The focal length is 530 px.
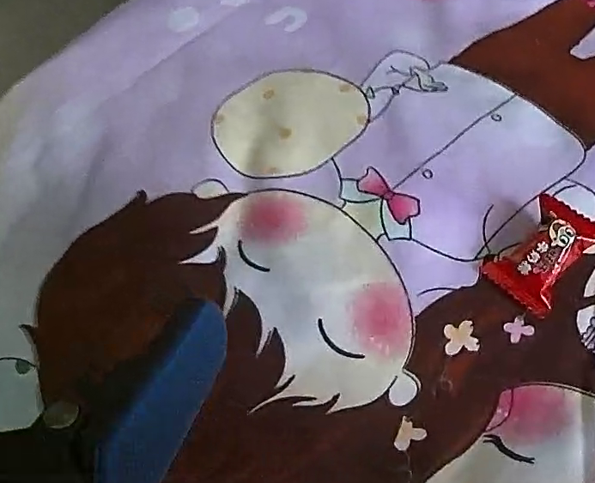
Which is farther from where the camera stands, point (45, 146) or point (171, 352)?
point (45, 146)

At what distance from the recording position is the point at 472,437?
0.167 metres

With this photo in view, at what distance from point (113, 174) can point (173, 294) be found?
0.065 metres

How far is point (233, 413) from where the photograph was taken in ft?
0.586

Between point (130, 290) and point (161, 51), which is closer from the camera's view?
point (130, 290)

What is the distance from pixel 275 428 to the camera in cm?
17.6

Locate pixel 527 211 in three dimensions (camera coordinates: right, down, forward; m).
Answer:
(0.090, -0.011, 0.194)

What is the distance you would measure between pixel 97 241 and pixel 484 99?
18.0cm

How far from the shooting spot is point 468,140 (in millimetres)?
209

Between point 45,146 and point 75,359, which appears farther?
point 45,146

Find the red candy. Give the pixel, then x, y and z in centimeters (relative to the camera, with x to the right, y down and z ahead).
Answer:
(543, 255), at (8.8, 0.7, 17.6)

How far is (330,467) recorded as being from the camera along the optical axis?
0.553 ft

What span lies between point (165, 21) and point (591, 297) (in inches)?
10.02

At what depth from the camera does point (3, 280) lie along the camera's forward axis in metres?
0.208

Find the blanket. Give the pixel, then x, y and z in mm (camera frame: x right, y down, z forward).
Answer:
[122,94], at (-91, -68, 249)

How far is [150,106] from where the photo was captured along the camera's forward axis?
0.242 m

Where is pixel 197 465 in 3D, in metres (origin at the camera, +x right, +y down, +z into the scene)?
(-0.039, 0.078, 0.171)

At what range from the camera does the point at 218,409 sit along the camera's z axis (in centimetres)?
18.0

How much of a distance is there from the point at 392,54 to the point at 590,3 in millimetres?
134
